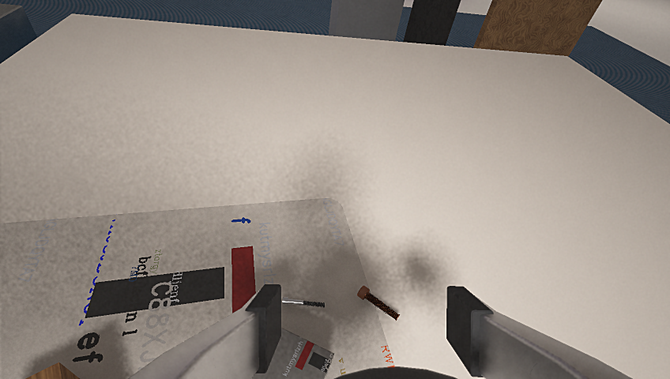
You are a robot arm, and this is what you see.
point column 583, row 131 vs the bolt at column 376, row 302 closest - the bolt at column 376, row 302
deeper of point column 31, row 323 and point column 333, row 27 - point column 333, row 27
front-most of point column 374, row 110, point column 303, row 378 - point column 303, row 378
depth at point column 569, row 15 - 115 centimeters
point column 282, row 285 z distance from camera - 25 centimeters
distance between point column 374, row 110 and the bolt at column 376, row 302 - 29 centimeters
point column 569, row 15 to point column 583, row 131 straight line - 96 centimeters
